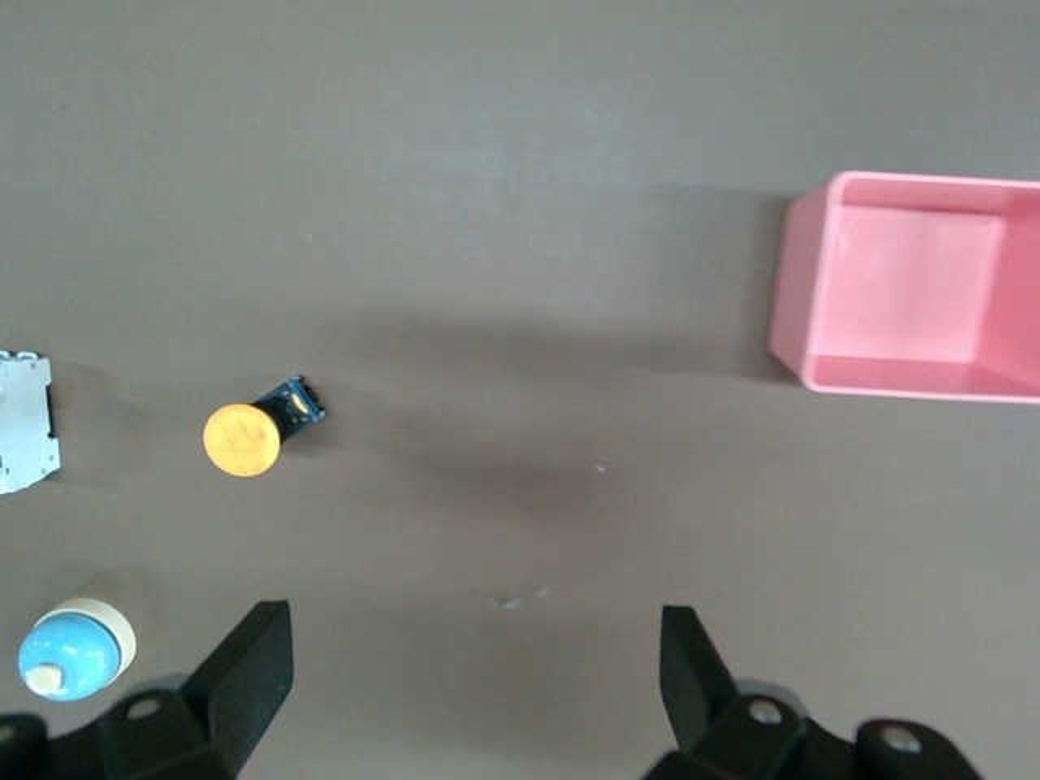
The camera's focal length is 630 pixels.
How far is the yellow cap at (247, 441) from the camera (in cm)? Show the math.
Physical size ≈ 4.0 cm
Endpoints: (203, 441), (280, 441)
Size in pixels = 280 - 203 = 77 px
Depth = focal length * physical size / size in pixels = 630 * 4.0 / 77 = 32.7 cm
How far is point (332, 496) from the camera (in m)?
0.410
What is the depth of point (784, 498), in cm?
41.1
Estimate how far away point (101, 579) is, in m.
0.424
